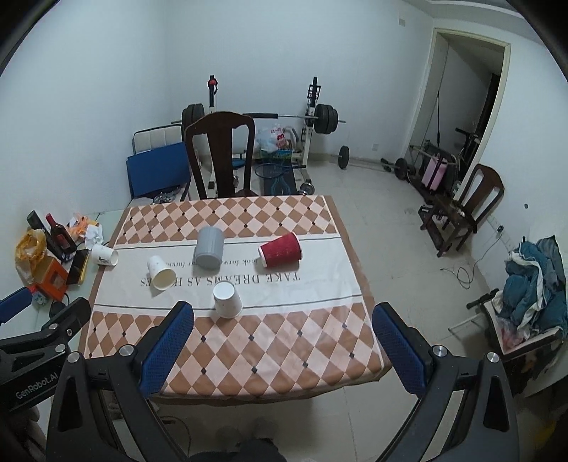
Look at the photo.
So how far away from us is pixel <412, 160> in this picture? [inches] I'd estimate 102.7 in.
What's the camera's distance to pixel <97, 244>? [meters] It's roughly 0.528 m from the lens.
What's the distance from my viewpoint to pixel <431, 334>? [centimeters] I'd estimate 114.8 cm.
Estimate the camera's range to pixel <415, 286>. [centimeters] That's 142.3 cm.
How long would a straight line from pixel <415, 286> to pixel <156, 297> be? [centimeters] It comes to 164.9 cm.
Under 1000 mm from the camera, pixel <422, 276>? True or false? False
